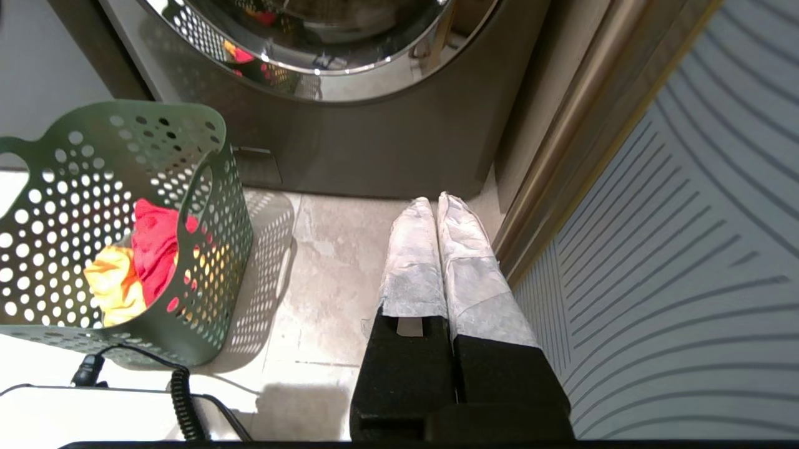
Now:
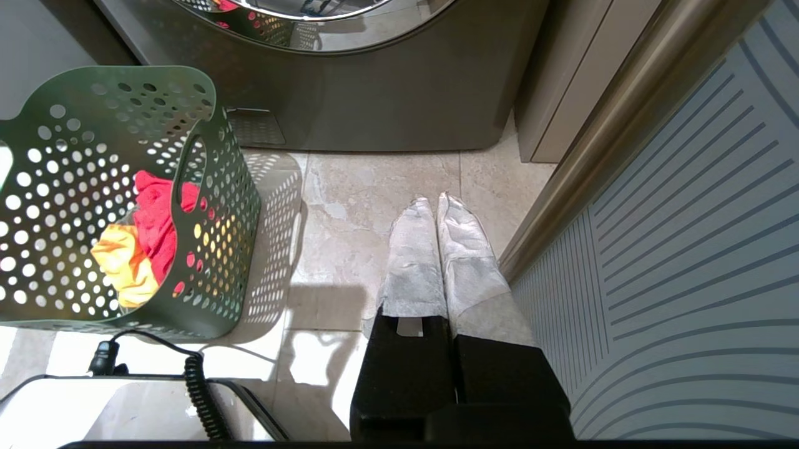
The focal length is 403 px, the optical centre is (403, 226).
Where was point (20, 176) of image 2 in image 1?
[32, 192]
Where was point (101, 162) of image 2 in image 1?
[106, 187]
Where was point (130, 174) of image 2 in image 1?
[130, 202]
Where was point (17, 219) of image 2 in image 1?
[22, 233]
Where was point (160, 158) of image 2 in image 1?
[161, 189]
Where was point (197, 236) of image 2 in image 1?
[195, 256]
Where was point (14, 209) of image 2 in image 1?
[21, 223]
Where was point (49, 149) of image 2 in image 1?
[62, 171]
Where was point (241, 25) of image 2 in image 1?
[254, 74]
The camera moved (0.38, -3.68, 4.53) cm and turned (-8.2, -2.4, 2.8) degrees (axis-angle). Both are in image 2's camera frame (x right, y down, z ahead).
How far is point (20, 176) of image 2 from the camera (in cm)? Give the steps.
Same point in image 1: (32, 192)
Lens distortion: too large to triangulate
Estimated depth ≈ 54.3 cm
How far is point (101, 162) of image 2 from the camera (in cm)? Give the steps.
Same point in image 1: (106, 187)
Lens distortion: small
Corrected for the turn = (106, 187) rotated by (8.2, 2.4, -2.8) degrees = (122, 144)
Parallax in x = 122 - 101 = 21 px
Pixels from centre = 122 - 403 = -281 px
Depth = (focal length · move right - pixels from centre · move ahead) / parallax = (403 · 0.38 - (-281) · 4.53) / 21 = (153.14 - (-1272.93)) / 21 = 1426.07 / 21 = 67.9 cm
